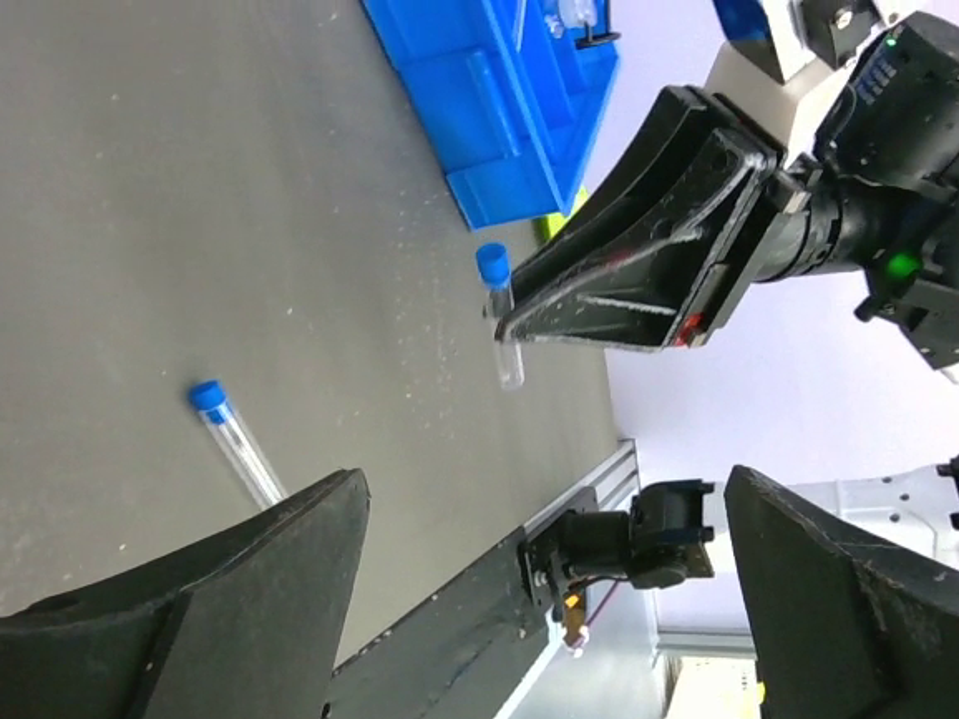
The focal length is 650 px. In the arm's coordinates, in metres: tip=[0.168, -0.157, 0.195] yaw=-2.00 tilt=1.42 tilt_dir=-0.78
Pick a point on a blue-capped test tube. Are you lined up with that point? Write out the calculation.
Blue-capped test tube: pixel (208, 397)
Going straight down, the gripper lands at: (54, 523)
Error right in the picture ≈ 0.044 m
Error up in the picture ≈ 0.058 m
Picture right, in the arm's axes = (cos(yaw), sin(yaw)) = (cos(-2.00), sin(-2.00)) = (-0.416, -0.909)
Picture up, in the arm's axes = (-sin(yaw), cos(yaw)) = (0.909, -0.416)
Move = error right × picture right + error up × picture up = 0.044 × (-0.416, -0.909) + 0.058 × (0.909, -0.416) = (0.034, -0.064) m
New position = tip + move = (0.168, -0.157) + (0.034, -0.064) = (0.202, -0.221) m
Length of the move = √(0.034² + (-0.064)²) = 0.072 m
Lined up (within 0.02 m)? 0.072 ≥ 0.02, so no
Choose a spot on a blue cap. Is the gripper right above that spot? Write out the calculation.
Blue cap: pixel (491, 258)
Going straight down, the gripper lands at: (54, 523)
Error right in the picture ≈ 0.060 m
Error up in the picture ≈ 0.104 m
Picture right, in the arm's axes = (cos(yaw), sin(yaw)) = (cos(-2.00), sin(-2.00)) = (-0.416, -0.909)
Picture up, in the arm's axes = (-sin(yaw), cos(yaw)) = (0.909, -0.416)
Move = error right × picture right + error up × picture up = 0.060 × (-0.416, -0.909) + 0.104 × (0.909, -0.416) = (0.070, -0.098) m
New position = tip + move = (0.168, -0.157) + (0.070, -0.098) = (0.238, -0.255) m
Length of the move = √(0.070² + (-0.098)²) = 0.120 m
Lined up (within 0.02 m)? 0.120 ≥ 0.02, so no
